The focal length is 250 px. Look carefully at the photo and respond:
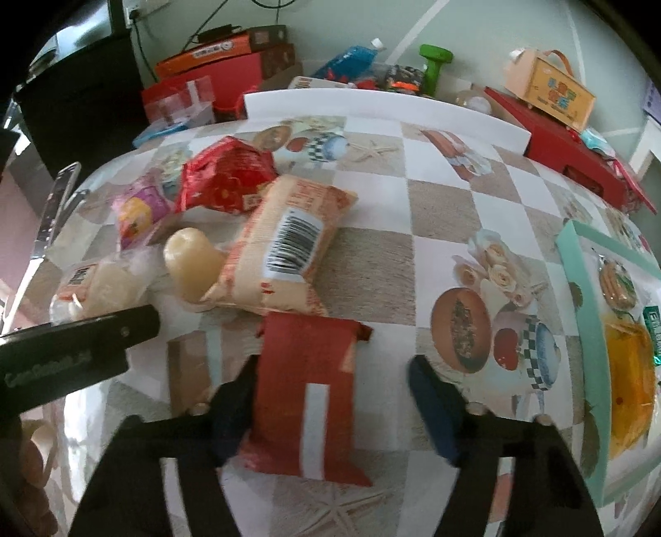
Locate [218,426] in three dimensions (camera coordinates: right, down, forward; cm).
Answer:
(-3.7, 4.3, 6.6)

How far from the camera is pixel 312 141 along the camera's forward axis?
21.6cm

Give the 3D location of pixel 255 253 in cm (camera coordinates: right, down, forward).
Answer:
(-3.6, -1.8, 11.1)

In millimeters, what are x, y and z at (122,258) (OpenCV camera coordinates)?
(-151, -24, 134)

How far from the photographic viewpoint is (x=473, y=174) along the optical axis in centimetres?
20.0

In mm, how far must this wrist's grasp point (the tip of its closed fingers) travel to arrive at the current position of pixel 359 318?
26

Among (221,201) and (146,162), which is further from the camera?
(146,162)

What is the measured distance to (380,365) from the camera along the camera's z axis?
12.2 cm

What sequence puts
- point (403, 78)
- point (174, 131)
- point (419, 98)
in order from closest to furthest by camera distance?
point (419, 98), point (174, 131), point (403, 78)

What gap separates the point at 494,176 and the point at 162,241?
309 millimetres

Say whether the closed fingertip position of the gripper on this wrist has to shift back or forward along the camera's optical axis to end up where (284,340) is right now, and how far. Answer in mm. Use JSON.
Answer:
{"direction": "back", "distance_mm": 27}

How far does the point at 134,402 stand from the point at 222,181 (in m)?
0.151

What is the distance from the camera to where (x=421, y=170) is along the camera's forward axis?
0.199 metres

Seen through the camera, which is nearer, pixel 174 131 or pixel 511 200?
pixel 511 200

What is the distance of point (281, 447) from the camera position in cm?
8.4

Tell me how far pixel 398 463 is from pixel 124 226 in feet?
0.738

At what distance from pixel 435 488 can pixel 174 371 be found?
0.494 ft

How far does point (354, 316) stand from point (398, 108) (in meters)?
0.276

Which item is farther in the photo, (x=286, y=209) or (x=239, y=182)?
(x=239, y=182)

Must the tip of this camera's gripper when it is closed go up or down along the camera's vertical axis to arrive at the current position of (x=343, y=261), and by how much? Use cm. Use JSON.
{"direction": "up", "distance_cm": 5.5}

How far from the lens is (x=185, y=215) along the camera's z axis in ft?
0.586

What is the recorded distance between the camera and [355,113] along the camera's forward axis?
264 mm

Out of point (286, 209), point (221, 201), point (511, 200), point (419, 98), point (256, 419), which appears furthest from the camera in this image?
point (419, 98)

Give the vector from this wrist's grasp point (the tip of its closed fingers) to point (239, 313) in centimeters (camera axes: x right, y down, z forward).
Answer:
(-5.5, -2.4, 0.7)

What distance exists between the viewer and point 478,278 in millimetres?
147

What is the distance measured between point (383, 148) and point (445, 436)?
0.767 feet

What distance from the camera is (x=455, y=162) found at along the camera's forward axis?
20.6 cm
